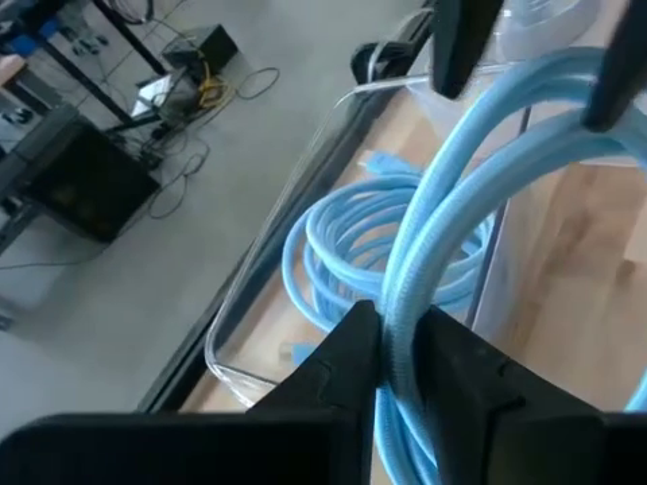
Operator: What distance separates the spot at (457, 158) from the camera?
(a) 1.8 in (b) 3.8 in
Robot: b
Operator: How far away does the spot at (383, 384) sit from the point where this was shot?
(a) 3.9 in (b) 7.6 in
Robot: a
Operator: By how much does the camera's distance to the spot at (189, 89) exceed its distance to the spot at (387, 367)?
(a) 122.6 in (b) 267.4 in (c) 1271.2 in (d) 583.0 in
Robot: a
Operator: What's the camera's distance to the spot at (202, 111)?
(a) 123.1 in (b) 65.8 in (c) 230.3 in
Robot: a
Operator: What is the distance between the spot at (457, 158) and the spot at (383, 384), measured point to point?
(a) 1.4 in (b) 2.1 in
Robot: b
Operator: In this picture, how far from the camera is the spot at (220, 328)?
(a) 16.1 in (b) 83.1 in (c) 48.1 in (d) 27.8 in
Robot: a
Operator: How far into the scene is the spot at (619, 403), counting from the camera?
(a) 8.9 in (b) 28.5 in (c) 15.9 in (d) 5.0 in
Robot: a
